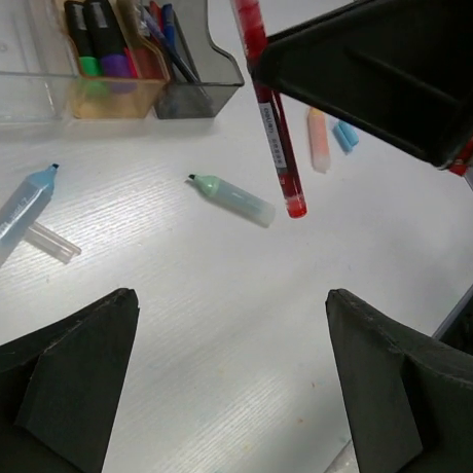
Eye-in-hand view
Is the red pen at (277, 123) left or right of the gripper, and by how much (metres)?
0.019 right
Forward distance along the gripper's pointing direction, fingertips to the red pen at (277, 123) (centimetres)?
6.8
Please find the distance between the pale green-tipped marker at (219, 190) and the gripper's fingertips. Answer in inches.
11.2
